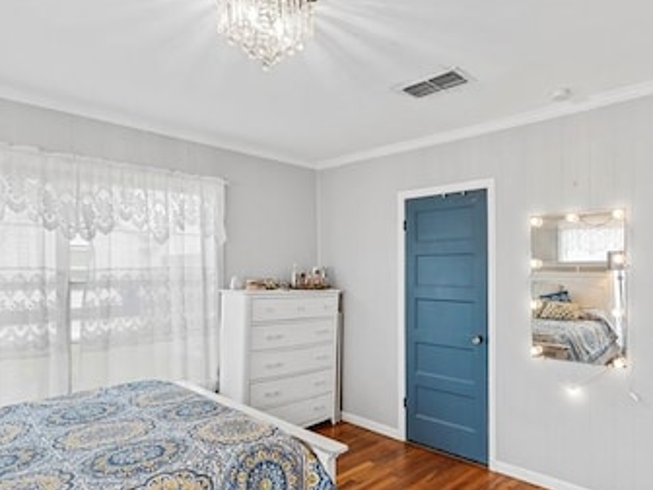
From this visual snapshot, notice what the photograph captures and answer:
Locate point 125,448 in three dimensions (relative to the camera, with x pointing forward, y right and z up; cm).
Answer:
(202, -77, -83)

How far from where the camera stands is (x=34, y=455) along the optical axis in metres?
2.03

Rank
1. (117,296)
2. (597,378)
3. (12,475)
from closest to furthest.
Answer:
(12,475), (597,378), (117,296)

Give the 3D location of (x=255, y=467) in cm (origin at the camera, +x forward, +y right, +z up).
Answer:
(190, -26, -91)

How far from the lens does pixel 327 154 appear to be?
14.1 ft

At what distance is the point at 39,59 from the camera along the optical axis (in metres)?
2.73

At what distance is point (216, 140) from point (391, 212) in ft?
5.06

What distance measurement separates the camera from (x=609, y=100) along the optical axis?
2463mm

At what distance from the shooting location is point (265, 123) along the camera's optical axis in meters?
3.53

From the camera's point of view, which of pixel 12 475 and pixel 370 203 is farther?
pixel 370 203

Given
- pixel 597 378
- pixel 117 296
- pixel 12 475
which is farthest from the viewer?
pixel 117 296

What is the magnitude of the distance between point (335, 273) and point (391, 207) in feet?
3.12

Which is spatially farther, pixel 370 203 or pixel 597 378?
pixel 370 203

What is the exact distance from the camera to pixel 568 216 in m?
2.65

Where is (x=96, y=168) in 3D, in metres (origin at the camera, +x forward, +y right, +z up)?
(3.45, -1.46, 0.50)

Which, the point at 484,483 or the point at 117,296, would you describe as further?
the point at 117,296

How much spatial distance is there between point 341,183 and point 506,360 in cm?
228

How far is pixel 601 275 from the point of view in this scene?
8.14 feet

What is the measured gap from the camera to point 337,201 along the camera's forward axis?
175 inches

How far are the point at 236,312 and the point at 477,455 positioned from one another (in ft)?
7.07

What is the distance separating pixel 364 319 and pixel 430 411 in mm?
1032

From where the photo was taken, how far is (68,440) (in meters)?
2.16

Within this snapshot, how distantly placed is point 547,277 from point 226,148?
281 cm
